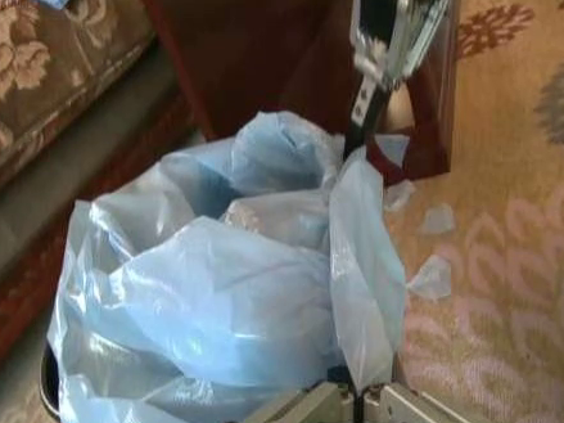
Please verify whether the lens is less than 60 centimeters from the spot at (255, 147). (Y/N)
Y
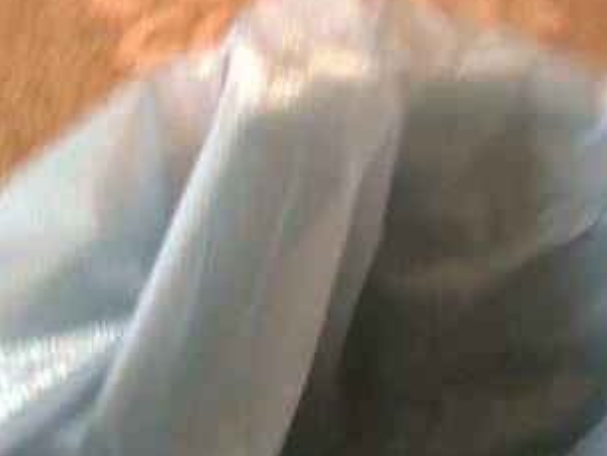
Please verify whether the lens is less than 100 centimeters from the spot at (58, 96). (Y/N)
Y
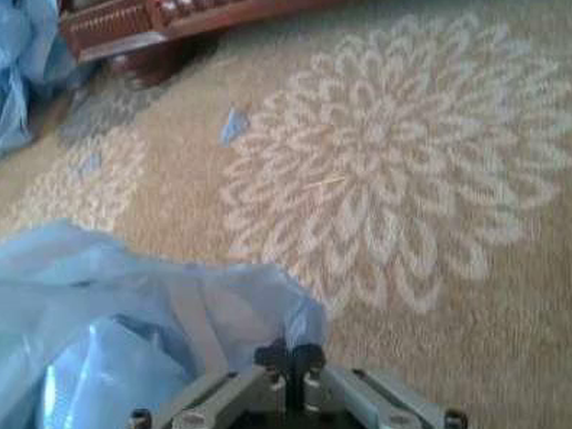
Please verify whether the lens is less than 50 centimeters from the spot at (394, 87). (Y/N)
N
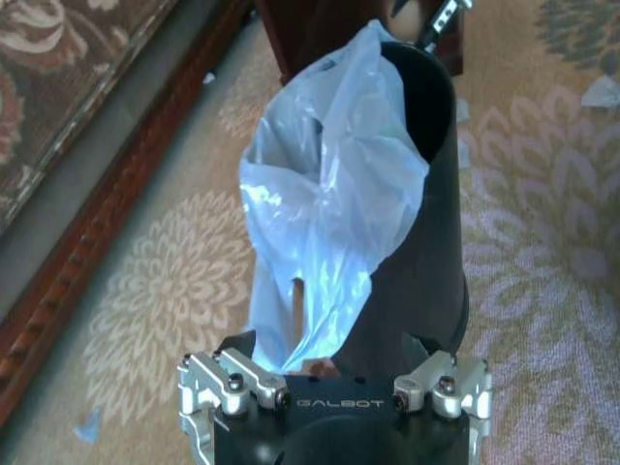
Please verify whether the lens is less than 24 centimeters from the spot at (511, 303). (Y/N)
N
